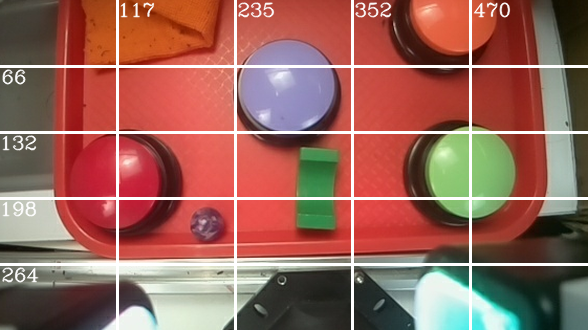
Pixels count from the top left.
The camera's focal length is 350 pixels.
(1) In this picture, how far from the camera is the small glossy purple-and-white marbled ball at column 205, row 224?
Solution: 260 millimeters
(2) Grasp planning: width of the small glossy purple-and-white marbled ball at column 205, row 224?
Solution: 25 millimeters
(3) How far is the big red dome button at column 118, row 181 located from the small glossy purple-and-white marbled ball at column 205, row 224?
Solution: 71 millimeters
